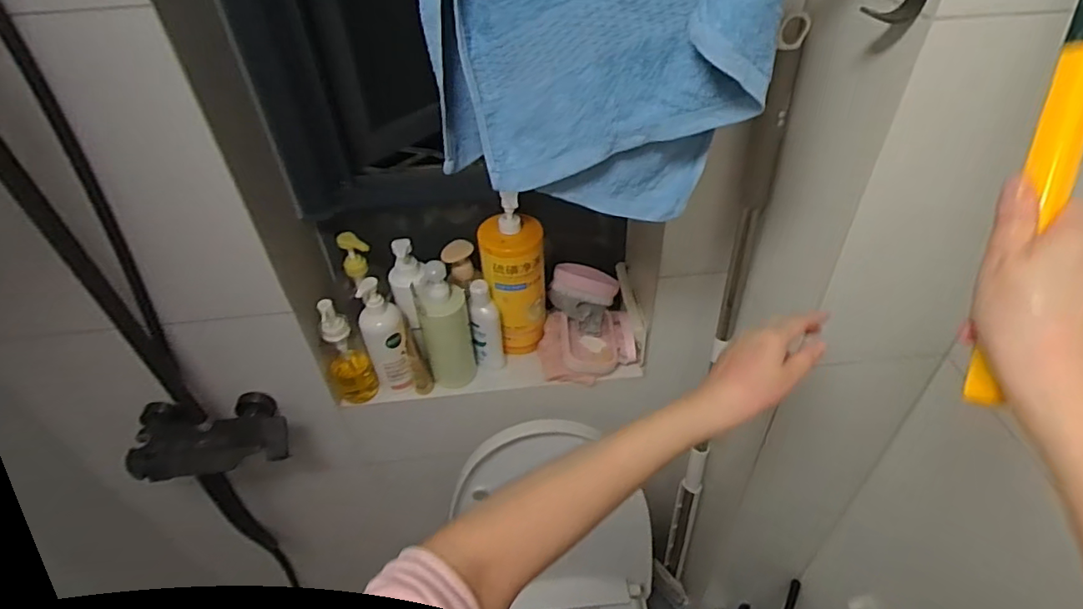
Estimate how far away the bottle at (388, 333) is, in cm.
91.9
